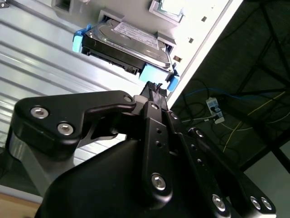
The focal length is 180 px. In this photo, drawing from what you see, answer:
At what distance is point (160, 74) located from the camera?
0.190 metres

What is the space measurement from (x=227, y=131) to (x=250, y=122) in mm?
183

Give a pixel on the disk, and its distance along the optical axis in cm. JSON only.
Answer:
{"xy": [131, 40], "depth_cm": 20.9}

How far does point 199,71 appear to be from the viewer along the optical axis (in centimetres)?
118.6

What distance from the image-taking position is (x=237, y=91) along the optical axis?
1254 mm

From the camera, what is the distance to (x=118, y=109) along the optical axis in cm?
10.4

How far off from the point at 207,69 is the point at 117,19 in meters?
1.027

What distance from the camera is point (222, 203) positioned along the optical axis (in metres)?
0.067

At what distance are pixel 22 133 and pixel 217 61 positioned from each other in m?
1.231

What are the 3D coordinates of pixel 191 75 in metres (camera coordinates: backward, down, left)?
(-0.357, -0.065, -0.095)

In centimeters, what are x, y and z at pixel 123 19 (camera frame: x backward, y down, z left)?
(-28.6, -14.1, 3.4)

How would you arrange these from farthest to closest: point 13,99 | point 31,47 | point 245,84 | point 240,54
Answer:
point 245,84 > point 240,54 > point 13,99 > point 31,47

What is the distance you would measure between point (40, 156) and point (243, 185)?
0.306ft

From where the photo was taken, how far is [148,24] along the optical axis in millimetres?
301

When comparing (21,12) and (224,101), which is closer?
(21,12)

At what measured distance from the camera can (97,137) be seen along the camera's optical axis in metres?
0.100

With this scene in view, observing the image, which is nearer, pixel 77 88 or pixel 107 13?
pixel 107 13

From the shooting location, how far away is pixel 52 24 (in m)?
0.312
